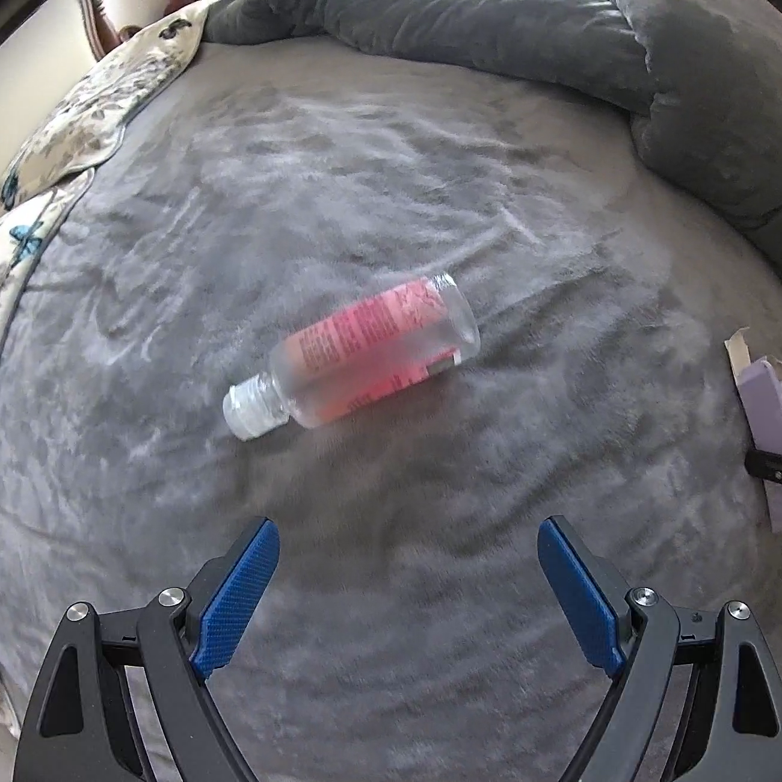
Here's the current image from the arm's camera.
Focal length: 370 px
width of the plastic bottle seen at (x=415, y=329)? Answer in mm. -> 43 mm
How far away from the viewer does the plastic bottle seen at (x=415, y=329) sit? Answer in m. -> 0.150 m
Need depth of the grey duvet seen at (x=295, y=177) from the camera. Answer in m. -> 0.235 m
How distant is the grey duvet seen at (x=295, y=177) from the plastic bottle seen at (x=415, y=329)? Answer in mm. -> 195 mm
